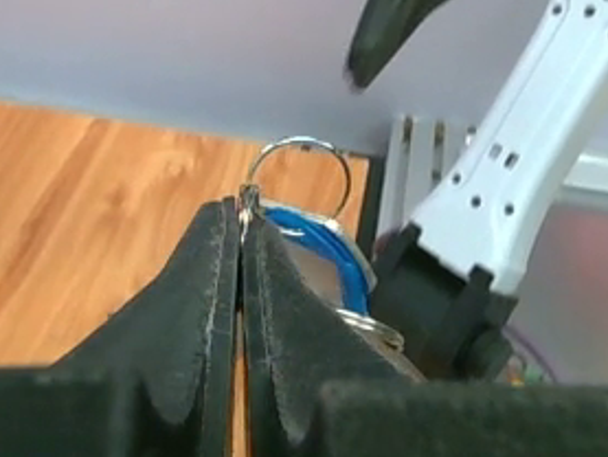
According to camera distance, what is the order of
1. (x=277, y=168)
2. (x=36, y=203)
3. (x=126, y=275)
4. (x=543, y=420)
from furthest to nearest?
(x=277, y=168) > (x=36, y=203) > (x=126, y=275) > (x=543, y=420)

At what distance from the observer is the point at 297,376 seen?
8.1 cm

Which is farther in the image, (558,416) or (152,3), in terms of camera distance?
(152,3)

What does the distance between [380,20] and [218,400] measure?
94 mm

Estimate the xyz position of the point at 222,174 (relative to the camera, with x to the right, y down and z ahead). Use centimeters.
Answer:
(-7.2, -4.8, 75.4)

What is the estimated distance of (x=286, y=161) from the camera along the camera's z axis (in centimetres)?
77.3

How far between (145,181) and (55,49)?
19.6cm

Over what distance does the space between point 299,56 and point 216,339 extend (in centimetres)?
72.4

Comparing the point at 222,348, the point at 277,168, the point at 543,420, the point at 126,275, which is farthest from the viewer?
the point at 277,168

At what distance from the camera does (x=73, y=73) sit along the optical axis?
84.5cm

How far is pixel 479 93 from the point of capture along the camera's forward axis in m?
0.800

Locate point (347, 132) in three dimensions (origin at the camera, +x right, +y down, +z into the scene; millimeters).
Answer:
(43, -95, 850)

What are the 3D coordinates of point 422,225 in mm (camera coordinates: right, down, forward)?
(67, -3, 497)

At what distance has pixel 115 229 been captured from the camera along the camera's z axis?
0.699 m

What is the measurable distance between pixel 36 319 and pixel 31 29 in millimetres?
329

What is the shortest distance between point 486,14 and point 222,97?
10.41 inches

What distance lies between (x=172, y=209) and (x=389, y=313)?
28.1 centimetres

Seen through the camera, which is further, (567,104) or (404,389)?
(567,104)

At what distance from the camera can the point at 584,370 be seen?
0.639 m

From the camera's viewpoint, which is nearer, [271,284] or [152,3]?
[271,284]

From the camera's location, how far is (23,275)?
0.657 meters

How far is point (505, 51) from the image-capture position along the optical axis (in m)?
0.766

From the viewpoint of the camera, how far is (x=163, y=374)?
0.078m
